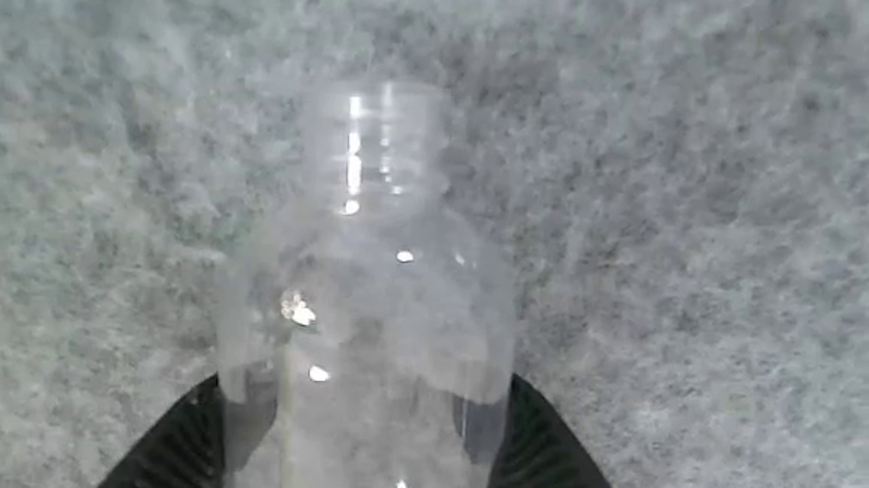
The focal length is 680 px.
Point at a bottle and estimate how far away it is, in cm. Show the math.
Pixel: (366, 324)
Endpoints: (219, 358), (511, 358)
Apparent size = 511 - 219 = 292 px
True size ~ 5.1 cm
Depth = focal length * true size / apparent size = 680 * 5.1 / 292 = 11.9 cm
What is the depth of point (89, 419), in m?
0.13
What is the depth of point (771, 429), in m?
0.14
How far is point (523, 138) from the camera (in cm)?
11.2
